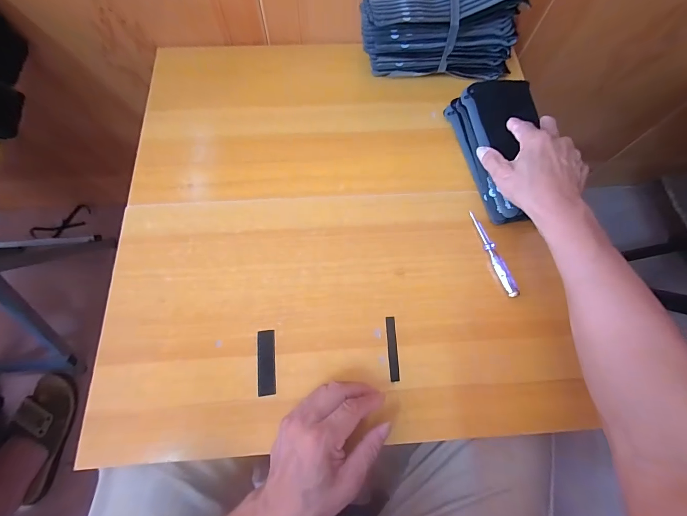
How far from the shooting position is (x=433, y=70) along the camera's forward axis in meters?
0.485

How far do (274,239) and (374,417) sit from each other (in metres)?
0.242

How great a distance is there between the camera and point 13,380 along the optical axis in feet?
2.705

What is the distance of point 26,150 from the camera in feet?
2.696

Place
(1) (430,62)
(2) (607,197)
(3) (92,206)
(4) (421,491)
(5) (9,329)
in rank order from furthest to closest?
(2) (607,197) > (3) (92,206) > (5) (9,329) > (1) (430,62) > (4) (421,491)

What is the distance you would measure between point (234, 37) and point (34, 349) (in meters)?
0.987

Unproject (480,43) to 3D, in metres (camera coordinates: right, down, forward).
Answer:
(0.196, -0.305, 0.448)

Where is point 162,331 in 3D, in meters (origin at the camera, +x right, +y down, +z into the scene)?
(-0.206, 0.083, 0.356)

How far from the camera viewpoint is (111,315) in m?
0.363

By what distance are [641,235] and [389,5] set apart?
3.976 feet

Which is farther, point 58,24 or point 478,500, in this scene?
point 58,24

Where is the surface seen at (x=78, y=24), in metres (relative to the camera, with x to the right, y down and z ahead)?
(-0.404, -0.355, 0.478)

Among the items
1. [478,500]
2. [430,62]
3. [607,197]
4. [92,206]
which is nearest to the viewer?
[478,500]

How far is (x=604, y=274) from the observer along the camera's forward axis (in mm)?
287

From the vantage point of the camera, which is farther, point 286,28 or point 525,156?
point 286,28

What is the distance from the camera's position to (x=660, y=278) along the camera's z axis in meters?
1.039

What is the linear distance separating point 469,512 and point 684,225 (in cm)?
113.7

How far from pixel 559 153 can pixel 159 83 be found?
55.8cm

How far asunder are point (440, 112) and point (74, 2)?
0.556m

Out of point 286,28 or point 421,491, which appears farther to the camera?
point 286,28

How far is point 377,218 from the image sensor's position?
413 millimetres

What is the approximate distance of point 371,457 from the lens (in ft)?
0.945

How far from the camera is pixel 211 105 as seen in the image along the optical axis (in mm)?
497
